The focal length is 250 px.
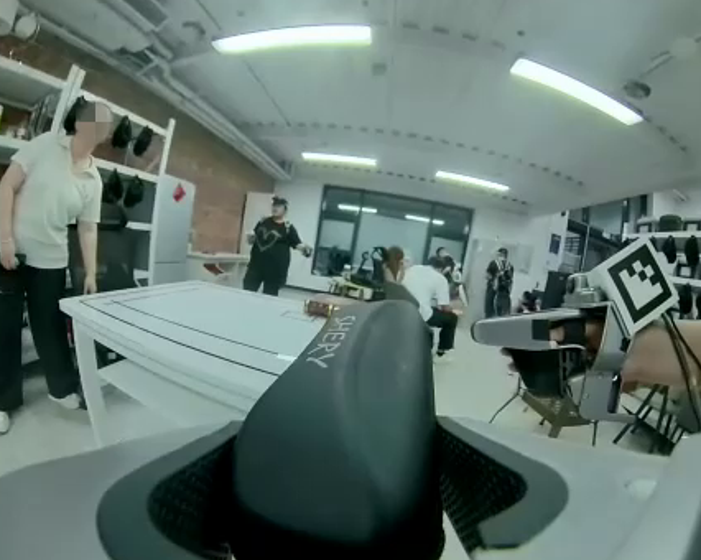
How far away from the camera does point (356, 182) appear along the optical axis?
5.300 meters

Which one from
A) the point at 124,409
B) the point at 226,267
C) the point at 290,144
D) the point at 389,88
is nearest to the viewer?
the point at 124,409

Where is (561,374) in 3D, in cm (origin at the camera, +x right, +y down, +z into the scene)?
(23.3, 10.0, 21.5)

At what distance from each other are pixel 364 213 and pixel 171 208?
395.9 centimetres

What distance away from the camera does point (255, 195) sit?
443.2 centimetres

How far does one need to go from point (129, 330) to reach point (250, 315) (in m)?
0.314

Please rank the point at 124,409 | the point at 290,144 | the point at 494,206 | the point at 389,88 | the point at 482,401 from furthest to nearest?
the point at 494,206, the point at 290,144, the point at 389,88, the point at 482,401, the point at 124,409

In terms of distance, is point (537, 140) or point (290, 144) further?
point (290, 144)

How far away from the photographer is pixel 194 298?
716mm

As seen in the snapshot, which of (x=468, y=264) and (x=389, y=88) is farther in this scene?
(x=468, y=264)

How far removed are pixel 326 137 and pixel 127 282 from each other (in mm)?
3320

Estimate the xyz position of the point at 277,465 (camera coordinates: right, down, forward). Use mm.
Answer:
(-27, 69, 77)

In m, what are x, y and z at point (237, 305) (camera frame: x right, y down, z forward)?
(-0.350, 0.077, 0.726)

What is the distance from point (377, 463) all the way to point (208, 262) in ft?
10.939

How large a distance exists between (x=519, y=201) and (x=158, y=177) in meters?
6.299

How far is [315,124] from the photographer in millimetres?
3513

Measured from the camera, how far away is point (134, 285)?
4.550ft

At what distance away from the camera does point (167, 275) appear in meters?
2.137

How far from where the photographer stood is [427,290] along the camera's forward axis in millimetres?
2469

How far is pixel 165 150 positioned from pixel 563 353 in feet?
8.918

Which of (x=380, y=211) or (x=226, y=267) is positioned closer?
(x=226, y=267)

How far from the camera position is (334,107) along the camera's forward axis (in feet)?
9.775

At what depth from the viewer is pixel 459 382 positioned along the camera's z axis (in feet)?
7.335
